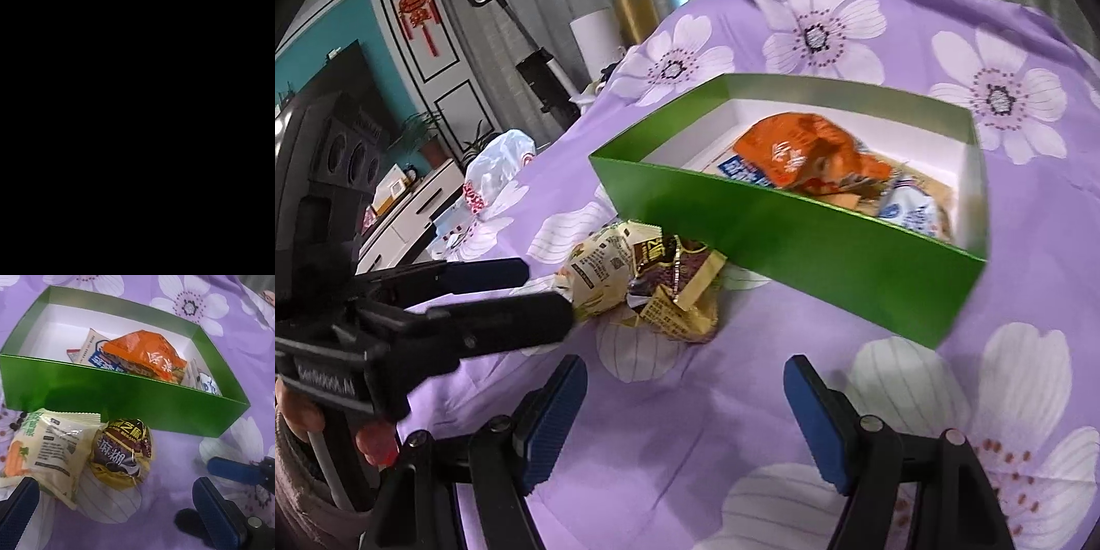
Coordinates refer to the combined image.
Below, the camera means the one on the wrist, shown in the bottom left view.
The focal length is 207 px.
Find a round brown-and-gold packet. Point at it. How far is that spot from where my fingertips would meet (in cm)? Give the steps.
Where the fingertips would meet: pixel (116, 474), depth ~ 13.1 cm
Round brown-and-gold packet: pixel (122, 453), depth ~ 15.2 cm
Ahead = object depth - fingertip depth = 15.2 - 13.1 = 2.1 cm
Right of the fingertips ~ 0.5 cm
Down from the fingertips ~ -1.1 cm
Distance = sqrt(ahead**2 + right**2 + down**2) = sqrt(2.1**2 + 0.5**2 + (-1.1)**2) = 2.4 cm
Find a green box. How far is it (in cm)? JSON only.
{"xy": [119, 400], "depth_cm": 19.2}
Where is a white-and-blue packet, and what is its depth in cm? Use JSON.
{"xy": [93, 353], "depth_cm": 23.1}
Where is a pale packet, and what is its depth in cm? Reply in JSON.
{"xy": [48, 453], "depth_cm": 15.0}
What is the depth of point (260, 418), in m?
0.33
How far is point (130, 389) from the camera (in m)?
0.18
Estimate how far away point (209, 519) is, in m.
0.08
